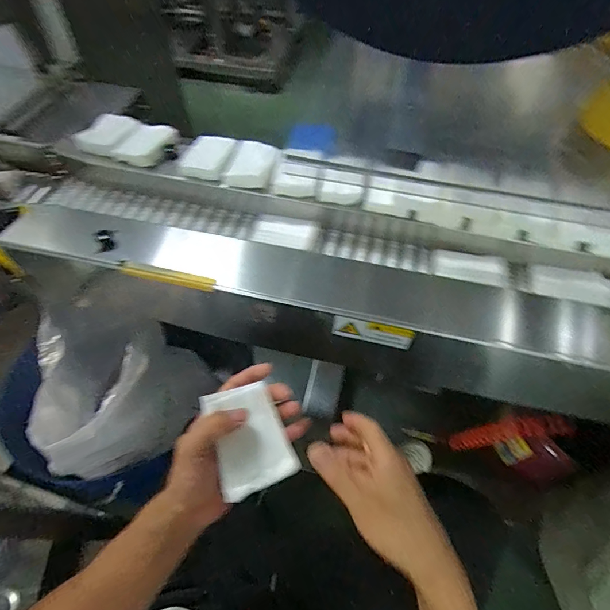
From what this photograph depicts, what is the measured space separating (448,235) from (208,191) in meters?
0.434

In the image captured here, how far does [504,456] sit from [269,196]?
41.74 inches

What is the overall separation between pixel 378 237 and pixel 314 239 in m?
0.117

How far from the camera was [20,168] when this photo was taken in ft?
2.405

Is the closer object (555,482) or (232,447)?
(232,447)

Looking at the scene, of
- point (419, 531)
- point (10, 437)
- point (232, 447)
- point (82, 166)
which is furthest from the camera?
point (10, 437)

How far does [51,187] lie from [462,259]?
791 millimetres

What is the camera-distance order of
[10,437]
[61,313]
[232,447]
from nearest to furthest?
[232,447] → [61,313] → [10,437]

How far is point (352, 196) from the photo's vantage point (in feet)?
1.959

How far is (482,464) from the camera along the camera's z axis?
1.153 meters

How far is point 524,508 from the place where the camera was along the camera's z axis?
41.07 inches

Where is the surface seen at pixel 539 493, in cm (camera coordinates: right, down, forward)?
(67.1, 54.0, 103.5)

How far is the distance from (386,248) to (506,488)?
0.927 meters

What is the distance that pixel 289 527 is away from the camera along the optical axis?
0.546 m

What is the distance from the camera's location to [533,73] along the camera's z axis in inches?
21.99

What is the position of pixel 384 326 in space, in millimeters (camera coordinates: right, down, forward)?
(107, 29, 484)

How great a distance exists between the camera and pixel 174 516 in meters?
0.353

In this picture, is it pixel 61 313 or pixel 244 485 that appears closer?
pixel 244 485

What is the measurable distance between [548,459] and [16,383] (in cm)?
144.7

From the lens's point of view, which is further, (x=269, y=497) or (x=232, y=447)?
(x=269, y=497)

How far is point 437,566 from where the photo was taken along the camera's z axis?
0.290 meters

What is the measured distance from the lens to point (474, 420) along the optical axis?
115.2 cm

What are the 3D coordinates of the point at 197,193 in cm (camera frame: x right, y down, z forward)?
(-19.6, -20.4, 66.0)
